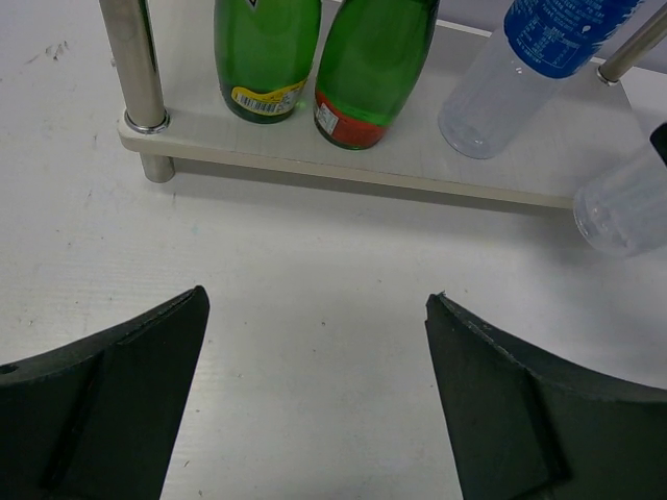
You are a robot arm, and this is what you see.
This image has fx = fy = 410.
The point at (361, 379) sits 318 mm from the camera.
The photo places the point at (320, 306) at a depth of 335 mm.
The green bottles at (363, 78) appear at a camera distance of 264 mm.
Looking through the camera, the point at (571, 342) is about 380 mm away.
